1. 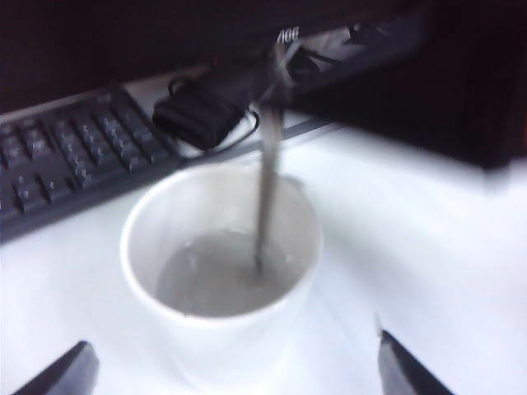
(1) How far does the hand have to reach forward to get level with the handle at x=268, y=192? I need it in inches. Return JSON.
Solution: {"result_in": 3.8}
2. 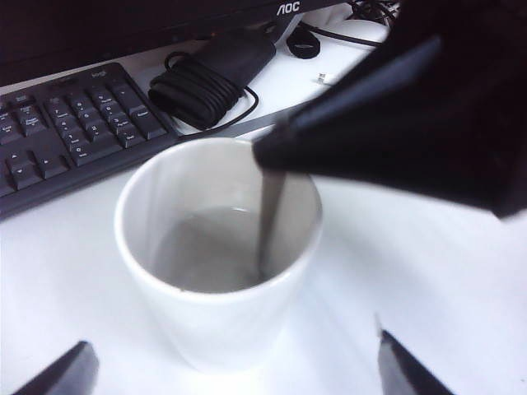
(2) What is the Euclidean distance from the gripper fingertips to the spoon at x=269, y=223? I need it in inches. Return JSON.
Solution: {"result_in": 4.3}
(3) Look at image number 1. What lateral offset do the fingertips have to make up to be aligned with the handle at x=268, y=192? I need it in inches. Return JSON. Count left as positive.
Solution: {"left_in": -0.3}
